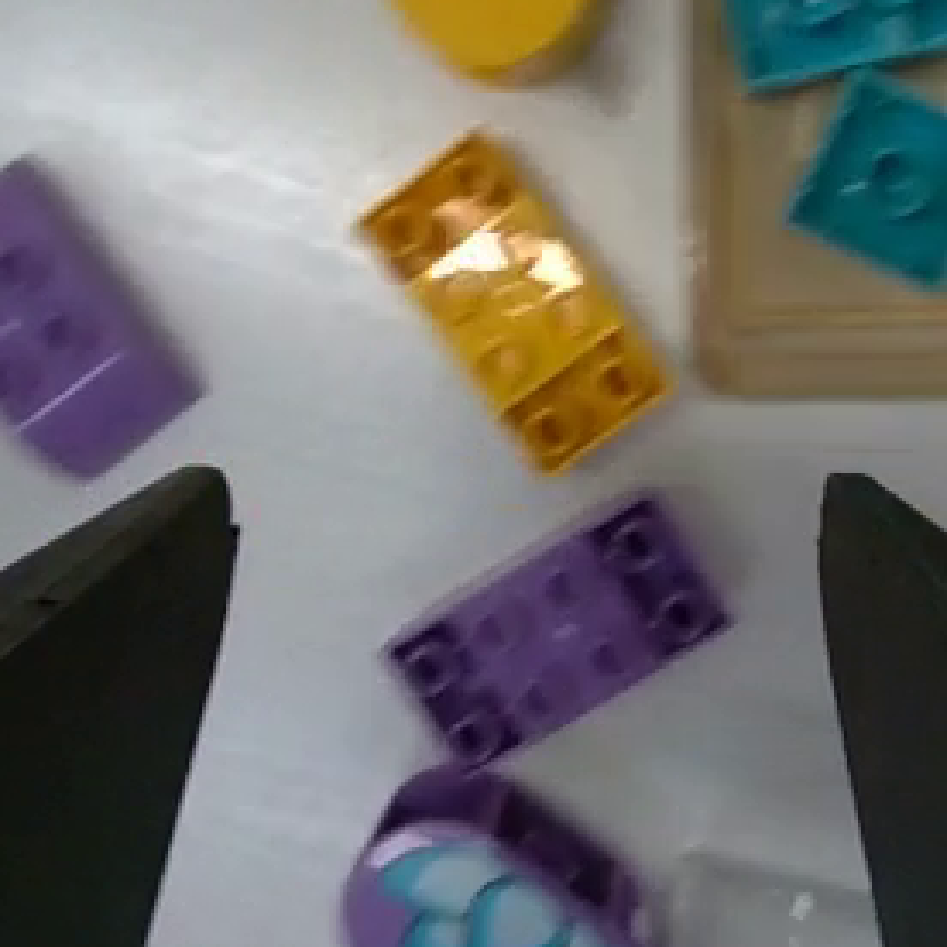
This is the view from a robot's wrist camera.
Were this image turned on its side counterclockwise, would the orange brick at (516, 300) be shown below or above the purple rounded brick at (49, 313)? above
Which side edge, left or right, would the purple rounded brick at (49, 313) leave the frame through if it took the longest horizontal path out? right
If you cropped rows off the bottom of the photo one at a time, which of the purple flat brick at (557, 622) or the orange brick at (516, 300) would disappear first? the purple flat brick
